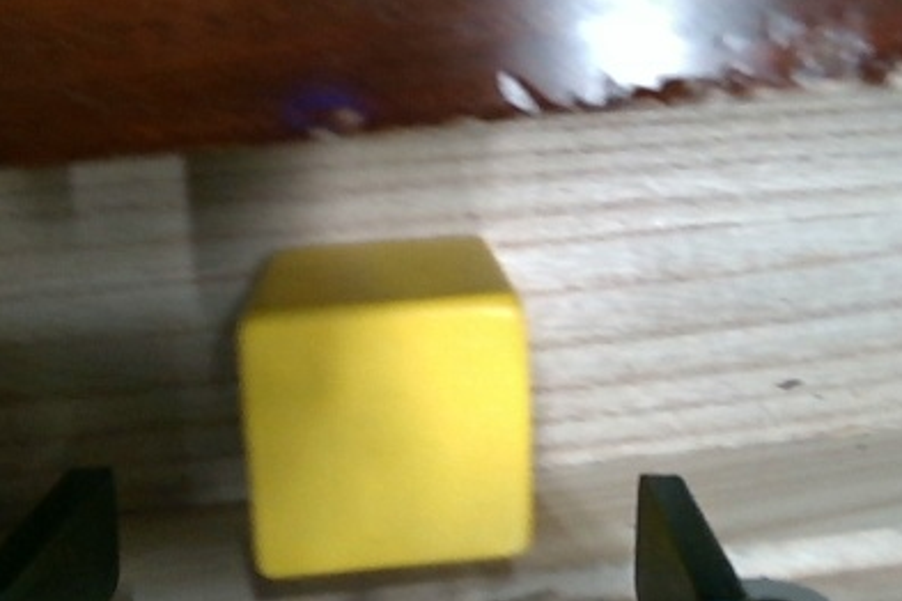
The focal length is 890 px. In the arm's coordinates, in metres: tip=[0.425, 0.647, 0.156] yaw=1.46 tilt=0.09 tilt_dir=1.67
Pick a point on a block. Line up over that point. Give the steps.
Block: pixel (386, 407)
Going straight down, the gripper lands at: (385, 496)
Gap right in the image ≈ 0.001 m
Gap up in the image ≈ 0.017 m
Image right, in the arm's axes = (cos(yaw), sin(yaw)) = (cos(1.46), sin(1.46)) = (0.111, 0.994)
Image up, in the arm's axes = (-sin(yaw), cos(yaw)) = (-0.994, 0.111)
Move = gap right · image right + gap up · image up = 0.001 · (0.111, 0.994) + 0.017 · (-0.994, 0.111) = (-0.017, 0.003) m
New position = tip + move = (0.425, 0.647) + (-0.017, 0.003) = (0.408, 0.650) m
Distance to move = √((-0.017)² + 0.003²) = 0.017 m
Lined up before the move (within 0.02 m)? 0.017 < 0.02, so yes
